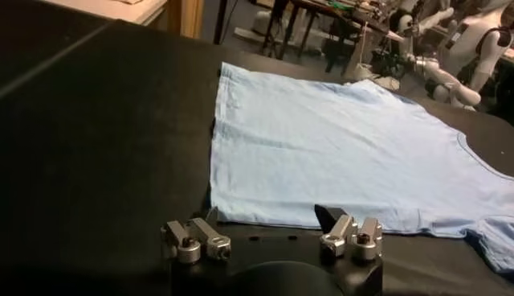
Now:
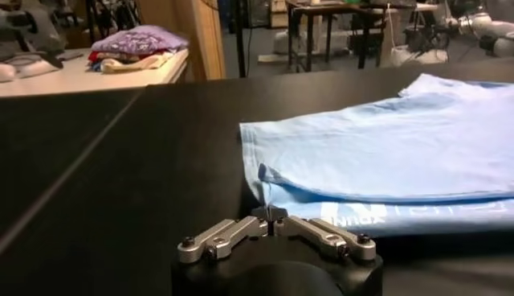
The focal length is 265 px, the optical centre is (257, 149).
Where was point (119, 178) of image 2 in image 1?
[75, 104]
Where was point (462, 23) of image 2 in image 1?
[417, 62]
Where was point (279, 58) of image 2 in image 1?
[255, 37]
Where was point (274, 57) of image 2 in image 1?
[251, 34]
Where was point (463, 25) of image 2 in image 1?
[418, 64]
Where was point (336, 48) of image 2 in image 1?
[311, 46]
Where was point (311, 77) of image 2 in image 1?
[280, 65]
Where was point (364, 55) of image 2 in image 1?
[333, 61]
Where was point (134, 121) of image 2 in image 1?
[98, 52]
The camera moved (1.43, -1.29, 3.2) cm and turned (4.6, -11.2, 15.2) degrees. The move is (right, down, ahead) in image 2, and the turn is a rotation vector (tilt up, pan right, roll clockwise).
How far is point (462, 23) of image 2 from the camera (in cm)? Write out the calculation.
In image 1: (417, 62)
Lens distortion: small
Corrected for the turn = (417, 62) rotated by (-4.6, 11.2, -15.2) degrees = (460, 24)
Shift in x = 460 - 462 = -2 px, too small to triangulate
Estimated depth ≈ 142.3 cm
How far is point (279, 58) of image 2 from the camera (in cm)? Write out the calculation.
In image 1: (255, 37)
Lens distortion: small
Corrected for the turn = (255, 37) rotated by (-4.6, 11.2, -15.2) degrees = (280, 58)
Shift in x = 280 - 279 = 1 px, too small to triangulate
Estimated depth ≈ 366.5 cm
